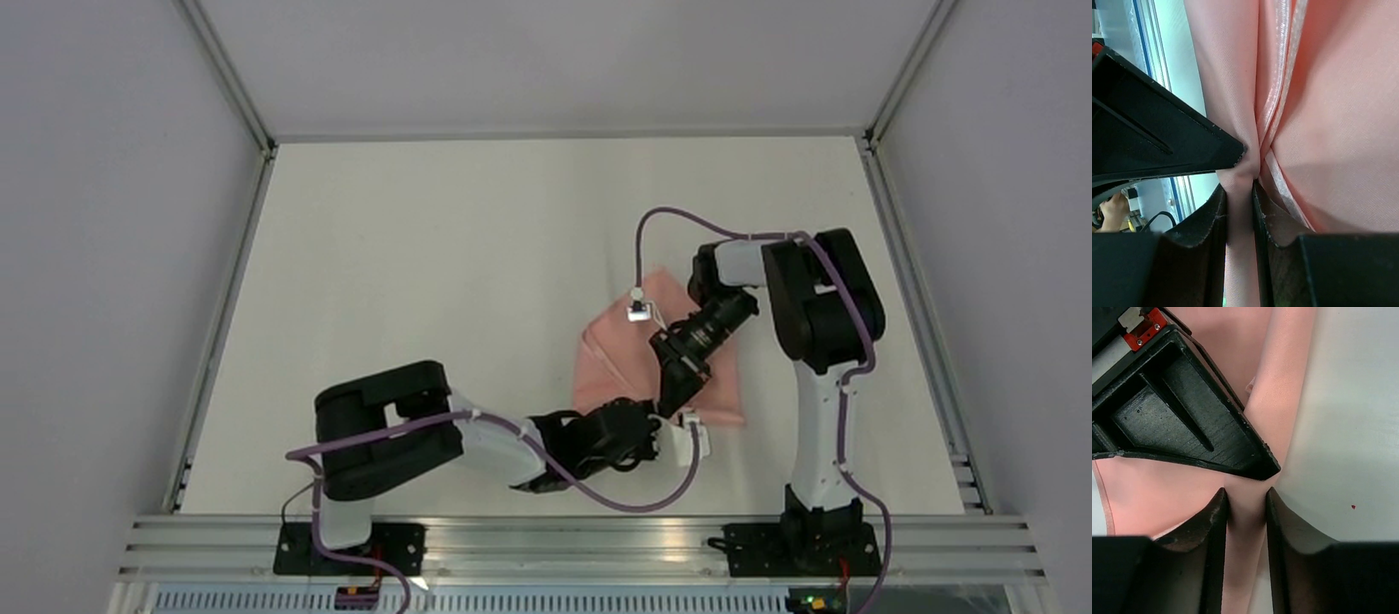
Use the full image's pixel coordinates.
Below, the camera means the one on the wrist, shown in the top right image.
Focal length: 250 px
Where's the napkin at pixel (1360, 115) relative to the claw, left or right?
right

